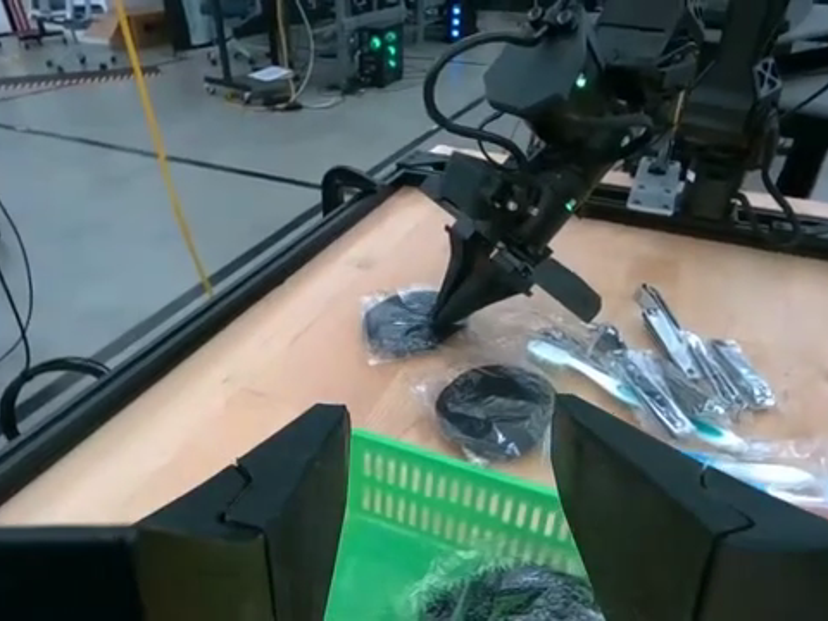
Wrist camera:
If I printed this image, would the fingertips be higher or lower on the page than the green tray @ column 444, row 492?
The fingertips are higher in the image.
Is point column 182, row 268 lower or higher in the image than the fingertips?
In the image, point column 182, row 268 appears higher than the fingertips.
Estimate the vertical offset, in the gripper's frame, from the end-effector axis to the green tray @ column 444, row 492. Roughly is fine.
Move the gripper 5 in down.
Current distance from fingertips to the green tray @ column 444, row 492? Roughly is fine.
Around 8 in, I'd say.
